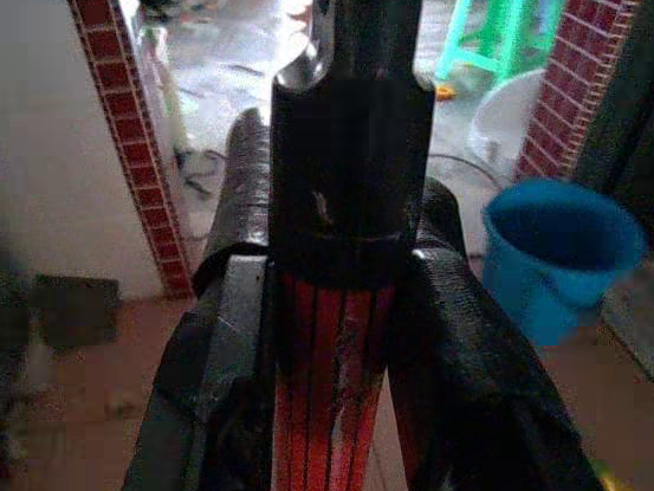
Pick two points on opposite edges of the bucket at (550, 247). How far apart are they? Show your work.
True span ~ 25.1 cm
Edge pixels: (498, 195), (600, 297)
Span in pixels = sqrt((600 - 498)**2 + (297 - 195)**2) = 144 px
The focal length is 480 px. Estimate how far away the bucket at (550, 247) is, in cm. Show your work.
Depth = focal length * true span / span in pixels = 480 * 25.1 / 144 = 83.7 cm
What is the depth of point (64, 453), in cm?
84.0
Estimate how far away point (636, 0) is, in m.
0.84
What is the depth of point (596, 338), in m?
0.95
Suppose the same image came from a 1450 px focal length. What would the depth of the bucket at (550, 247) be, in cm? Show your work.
Depth = focal length * true span / span in pixels = 1450 * 25.1 / 144 = 252.7 cm
